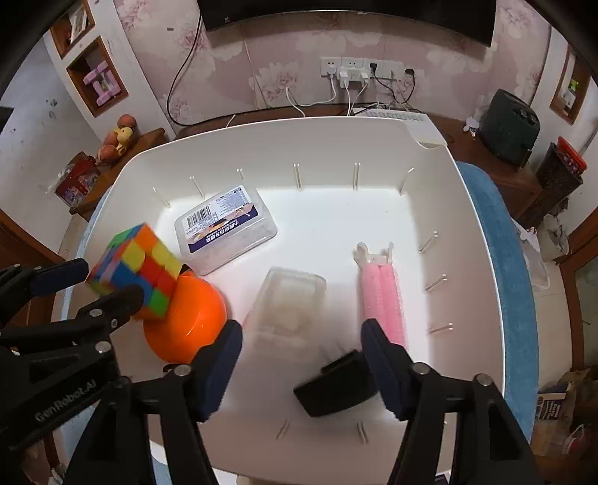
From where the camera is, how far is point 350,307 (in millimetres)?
187

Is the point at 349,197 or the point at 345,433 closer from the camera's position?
the point at 345,433

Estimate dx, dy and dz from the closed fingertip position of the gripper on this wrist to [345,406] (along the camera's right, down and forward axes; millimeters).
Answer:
(29, 64, 8)

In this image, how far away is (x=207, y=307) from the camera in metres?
0.16

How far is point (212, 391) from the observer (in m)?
0.07

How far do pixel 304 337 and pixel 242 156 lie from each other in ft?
0.58

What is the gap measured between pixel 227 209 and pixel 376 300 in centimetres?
15.0

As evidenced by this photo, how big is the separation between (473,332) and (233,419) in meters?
0.19

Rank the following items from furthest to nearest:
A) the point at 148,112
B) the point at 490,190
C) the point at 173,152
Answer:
the point at 148,112 > the point at 490,190 > the point at 173,152

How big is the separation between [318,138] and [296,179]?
0.06 meters

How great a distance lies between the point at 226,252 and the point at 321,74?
919mm

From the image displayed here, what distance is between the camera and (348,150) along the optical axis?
7.56 inches

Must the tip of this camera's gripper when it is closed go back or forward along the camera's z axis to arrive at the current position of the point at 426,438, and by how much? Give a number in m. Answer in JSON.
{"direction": "back", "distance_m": 0.087}

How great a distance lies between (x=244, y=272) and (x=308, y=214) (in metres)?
0.09

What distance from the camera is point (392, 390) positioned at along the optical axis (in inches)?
2.82

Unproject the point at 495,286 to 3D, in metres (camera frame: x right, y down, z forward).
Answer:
(0.106, 0.013, 0.094)

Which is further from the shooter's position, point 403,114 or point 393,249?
point 403,114

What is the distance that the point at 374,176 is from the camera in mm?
217

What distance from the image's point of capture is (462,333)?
0.402 feet

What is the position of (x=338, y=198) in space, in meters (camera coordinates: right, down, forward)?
(0.037, -0.068, 0.232)

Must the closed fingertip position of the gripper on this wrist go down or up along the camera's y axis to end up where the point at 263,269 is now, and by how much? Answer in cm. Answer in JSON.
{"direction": "up", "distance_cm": 3.1}

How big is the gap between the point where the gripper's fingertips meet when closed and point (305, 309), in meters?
0.06

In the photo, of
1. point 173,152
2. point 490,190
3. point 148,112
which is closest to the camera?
point 173,152

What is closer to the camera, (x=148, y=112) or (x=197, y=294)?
(x=197, y=294)

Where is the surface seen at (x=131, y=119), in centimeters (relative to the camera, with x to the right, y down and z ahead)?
(-77.8, -65.6, 67.1)

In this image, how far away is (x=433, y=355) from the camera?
0.508ft

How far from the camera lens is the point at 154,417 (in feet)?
0.48
